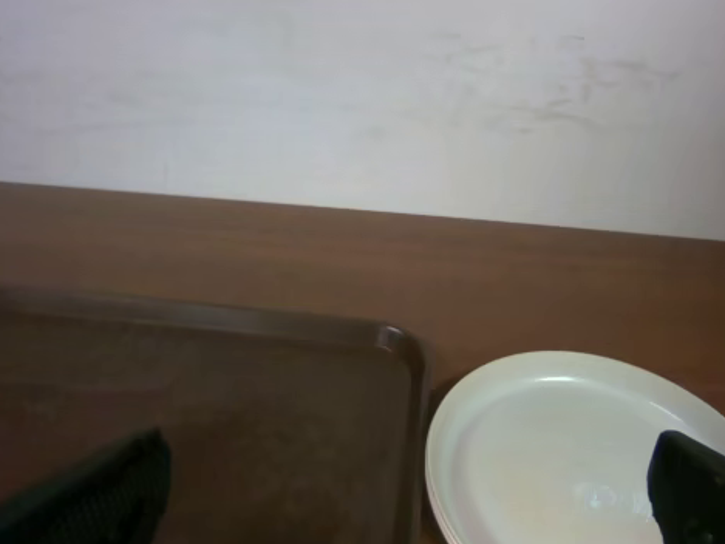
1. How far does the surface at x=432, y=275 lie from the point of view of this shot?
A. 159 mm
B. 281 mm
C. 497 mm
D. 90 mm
C. 497 mm
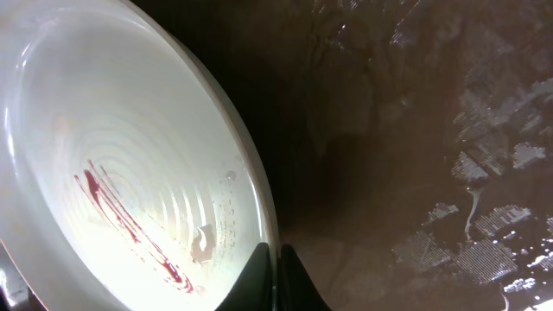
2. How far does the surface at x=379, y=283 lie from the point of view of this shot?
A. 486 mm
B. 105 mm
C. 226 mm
B. 105 mm
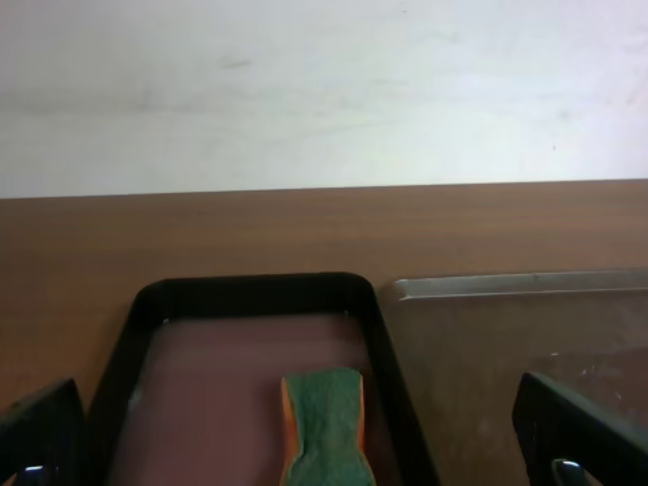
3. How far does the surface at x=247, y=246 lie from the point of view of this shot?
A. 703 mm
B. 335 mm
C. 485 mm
C. 485 mm
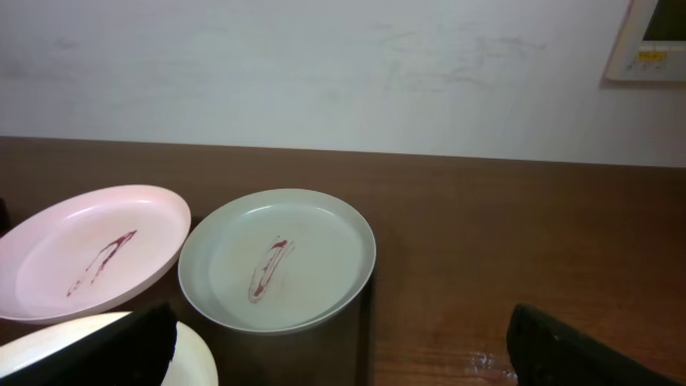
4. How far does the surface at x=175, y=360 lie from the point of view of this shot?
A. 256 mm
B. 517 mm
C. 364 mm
A. 256 mm
